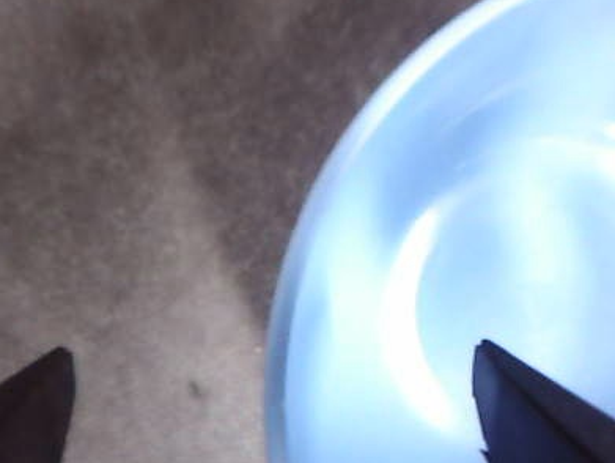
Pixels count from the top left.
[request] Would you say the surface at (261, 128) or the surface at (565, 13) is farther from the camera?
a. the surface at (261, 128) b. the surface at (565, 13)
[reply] a
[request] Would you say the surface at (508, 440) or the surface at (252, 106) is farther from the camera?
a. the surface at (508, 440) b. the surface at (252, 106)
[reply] b
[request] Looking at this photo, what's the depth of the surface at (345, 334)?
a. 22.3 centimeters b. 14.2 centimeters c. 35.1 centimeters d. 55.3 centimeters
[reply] b
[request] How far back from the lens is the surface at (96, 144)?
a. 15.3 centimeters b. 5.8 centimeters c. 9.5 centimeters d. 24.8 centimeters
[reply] a
